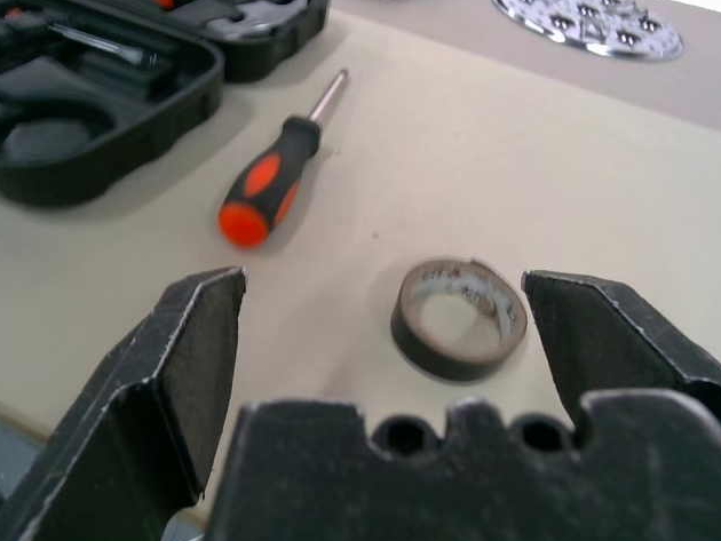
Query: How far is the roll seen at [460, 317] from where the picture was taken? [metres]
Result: Its depth is about 0.192 m.
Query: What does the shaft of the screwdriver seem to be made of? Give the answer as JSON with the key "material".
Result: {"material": "metal"}
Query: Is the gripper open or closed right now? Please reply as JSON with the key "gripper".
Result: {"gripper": "open"}
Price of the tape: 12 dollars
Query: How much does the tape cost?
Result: The tape costs 12 dollars.
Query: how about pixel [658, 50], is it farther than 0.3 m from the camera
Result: Yes.
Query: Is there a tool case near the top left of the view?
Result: Yes, a black one.
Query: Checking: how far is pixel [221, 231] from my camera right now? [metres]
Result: It's 0.201 m away.
